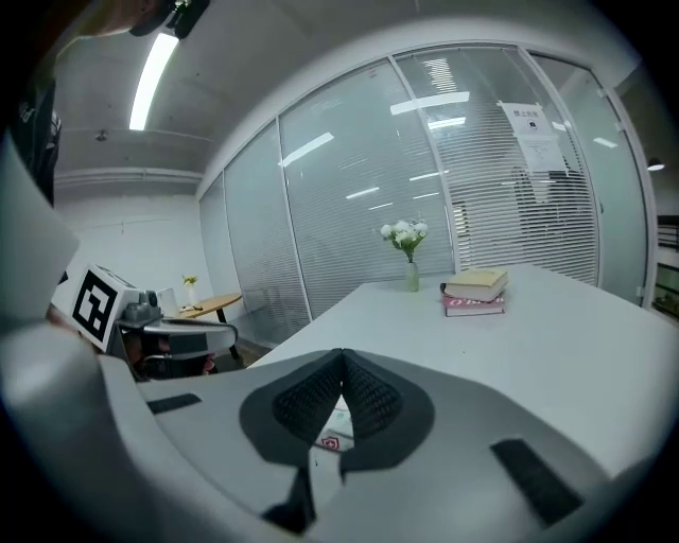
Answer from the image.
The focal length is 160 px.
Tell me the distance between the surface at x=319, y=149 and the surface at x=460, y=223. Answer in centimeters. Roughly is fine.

108 cm

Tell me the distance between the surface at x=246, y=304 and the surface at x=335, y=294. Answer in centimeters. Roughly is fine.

139 cm

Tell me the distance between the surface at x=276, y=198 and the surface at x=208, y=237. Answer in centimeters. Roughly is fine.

185 cm

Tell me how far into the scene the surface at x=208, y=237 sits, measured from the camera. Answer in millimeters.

2171 mm

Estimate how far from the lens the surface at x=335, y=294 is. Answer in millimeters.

1181 mm

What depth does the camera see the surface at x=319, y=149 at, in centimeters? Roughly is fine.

102 cm

